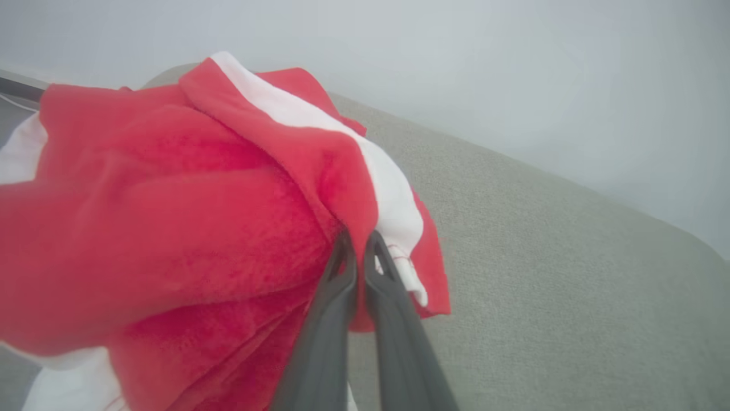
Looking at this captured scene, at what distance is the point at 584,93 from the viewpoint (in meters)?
0.491

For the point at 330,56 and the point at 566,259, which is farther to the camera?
the point at 330,56

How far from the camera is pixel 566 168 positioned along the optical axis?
0.629 m

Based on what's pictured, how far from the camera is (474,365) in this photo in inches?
8.07

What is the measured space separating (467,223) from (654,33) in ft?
1.568

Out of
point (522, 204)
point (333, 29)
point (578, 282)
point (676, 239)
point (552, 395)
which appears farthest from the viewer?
point (676, 239)

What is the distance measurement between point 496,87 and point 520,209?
0.909 ft

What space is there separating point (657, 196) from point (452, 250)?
2.612 feet

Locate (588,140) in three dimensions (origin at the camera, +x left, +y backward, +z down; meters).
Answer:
(-0.468, -0.569, -0.167)

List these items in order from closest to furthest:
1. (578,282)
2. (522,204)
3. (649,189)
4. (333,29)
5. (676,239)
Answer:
(578,282) → (522,204) → (333,29) → (676,239) → (649,189)

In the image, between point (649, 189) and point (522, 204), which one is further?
point (649, 189)

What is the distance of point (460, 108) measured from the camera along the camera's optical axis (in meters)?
0.530

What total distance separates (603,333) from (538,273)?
91 millimetres

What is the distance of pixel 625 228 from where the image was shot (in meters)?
0.440

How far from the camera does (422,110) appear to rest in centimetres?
53.6

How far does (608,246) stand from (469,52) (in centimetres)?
36.1

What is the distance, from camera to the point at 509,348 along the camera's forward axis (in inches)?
8.79

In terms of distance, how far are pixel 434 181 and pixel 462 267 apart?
0.330 feet

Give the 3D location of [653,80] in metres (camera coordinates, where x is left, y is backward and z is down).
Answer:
(-0.512, -0.461, -0.248)

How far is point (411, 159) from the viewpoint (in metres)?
0.311

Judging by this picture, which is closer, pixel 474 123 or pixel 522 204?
pixel 522 204

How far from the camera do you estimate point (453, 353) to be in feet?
0.669

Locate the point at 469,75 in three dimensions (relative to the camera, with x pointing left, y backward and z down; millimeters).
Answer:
(-180, -478, -251)
